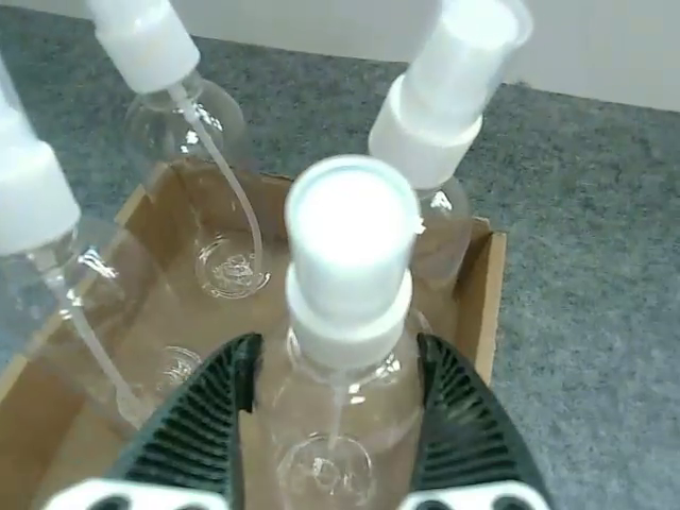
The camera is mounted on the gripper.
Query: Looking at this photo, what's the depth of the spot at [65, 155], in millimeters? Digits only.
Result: 269
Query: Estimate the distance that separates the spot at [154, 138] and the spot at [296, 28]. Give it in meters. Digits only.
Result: 0.194
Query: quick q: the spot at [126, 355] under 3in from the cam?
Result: No
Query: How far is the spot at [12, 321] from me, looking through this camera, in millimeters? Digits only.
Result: 116
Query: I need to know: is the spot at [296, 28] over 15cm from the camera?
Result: Yes
